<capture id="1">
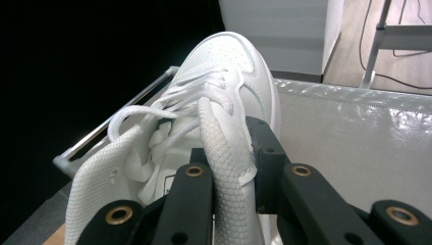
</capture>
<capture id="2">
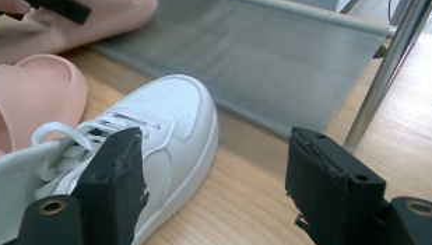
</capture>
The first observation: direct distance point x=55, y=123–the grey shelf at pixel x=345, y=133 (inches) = 46
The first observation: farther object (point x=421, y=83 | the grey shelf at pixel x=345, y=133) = point x=421, y=83
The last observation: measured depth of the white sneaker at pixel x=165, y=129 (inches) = 9
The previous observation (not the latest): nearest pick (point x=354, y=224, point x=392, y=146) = point x=354, y=224
